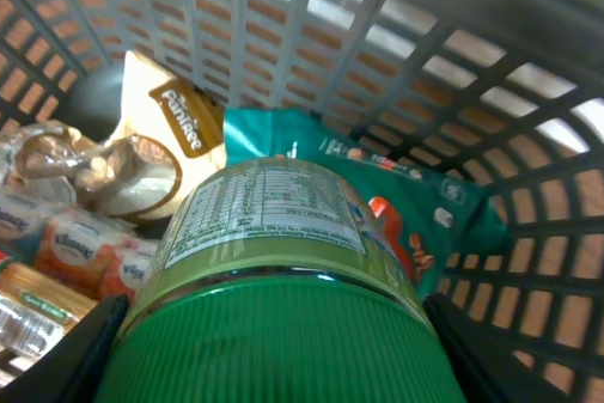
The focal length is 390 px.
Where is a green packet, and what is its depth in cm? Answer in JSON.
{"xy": [435, 213], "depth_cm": 24.5}
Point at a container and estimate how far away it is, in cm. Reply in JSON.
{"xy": [451, 63], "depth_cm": 20.8}
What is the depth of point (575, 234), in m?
0.210
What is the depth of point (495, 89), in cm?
21.0
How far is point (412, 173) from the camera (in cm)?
25.7
